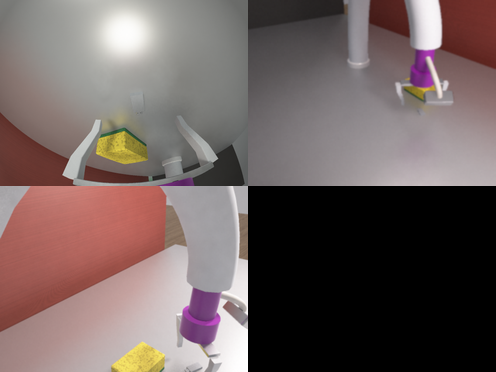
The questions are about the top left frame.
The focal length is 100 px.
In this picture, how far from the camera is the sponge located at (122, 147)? The depth of the sponge located at (122, 147) is 13.9cm.
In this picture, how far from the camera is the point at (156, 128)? The depth of the point at (156, 128) is 17.0cm.
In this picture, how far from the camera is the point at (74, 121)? The depth of the point at (74, 121) is 15.8cm.
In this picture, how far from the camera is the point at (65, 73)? The depth of the point at (65, 73) is 10.2cm.
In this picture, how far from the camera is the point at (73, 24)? The depth of the point at (73, 24) is 7.1cm.
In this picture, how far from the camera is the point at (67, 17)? The depth of the point at (67, 17) is 6.5cm.
